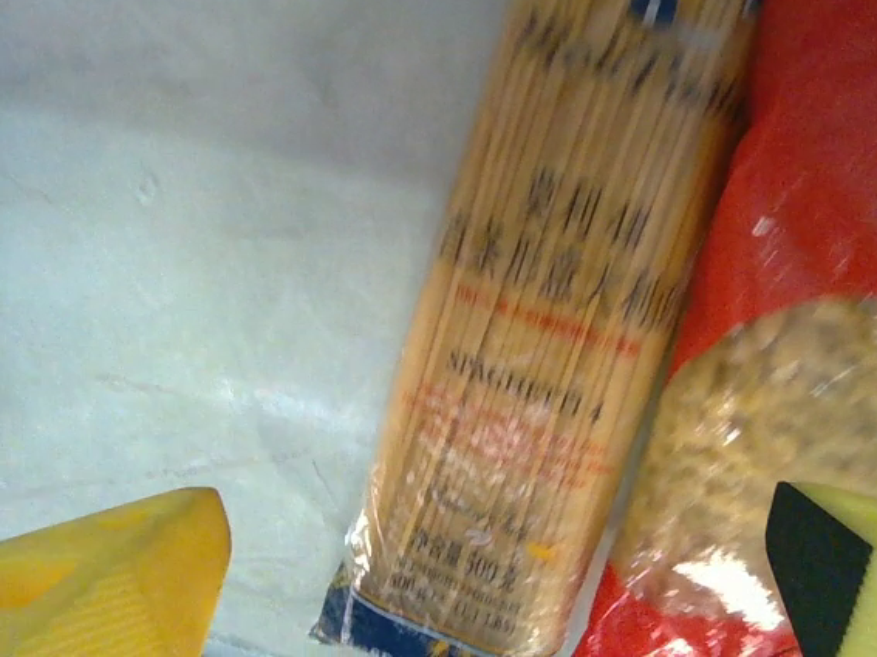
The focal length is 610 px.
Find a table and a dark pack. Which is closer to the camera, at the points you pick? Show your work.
Table: pixel (203, 224), depth: about 20.7 cm
Dark pack: pixel (573, 303), depth: about 16.4 cm
Comparison: 16.4 < 20.7
Answer: dark pack
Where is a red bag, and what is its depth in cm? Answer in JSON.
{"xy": [866, 303], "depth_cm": 14.5}
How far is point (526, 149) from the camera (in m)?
0.16
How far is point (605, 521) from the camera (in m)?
0.18
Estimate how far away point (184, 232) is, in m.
0.21
